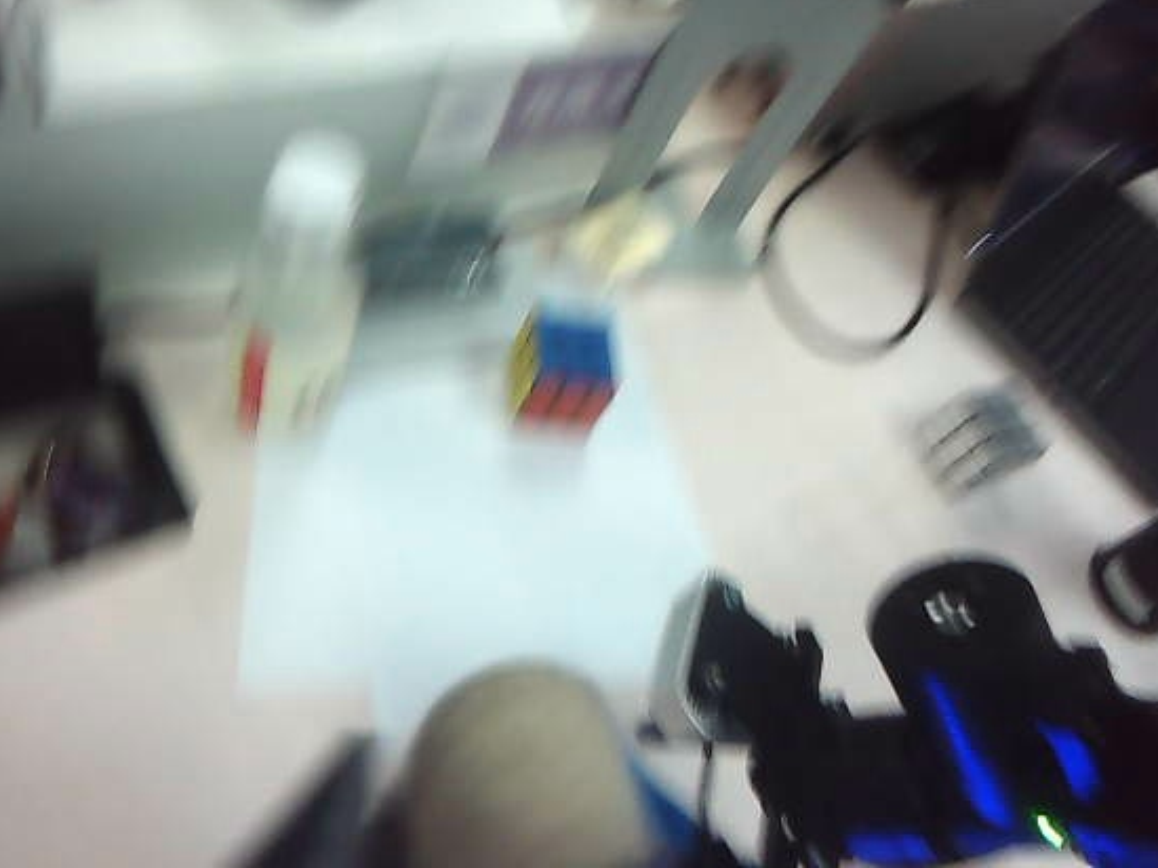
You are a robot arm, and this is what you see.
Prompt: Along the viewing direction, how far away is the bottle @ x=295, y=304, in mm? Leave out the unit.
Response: 479

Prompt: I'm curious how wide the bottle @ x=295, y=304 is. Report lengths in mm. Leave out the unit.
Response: 61

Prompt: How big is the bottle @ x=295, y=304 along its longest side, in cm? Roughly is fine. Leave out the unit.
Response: 18

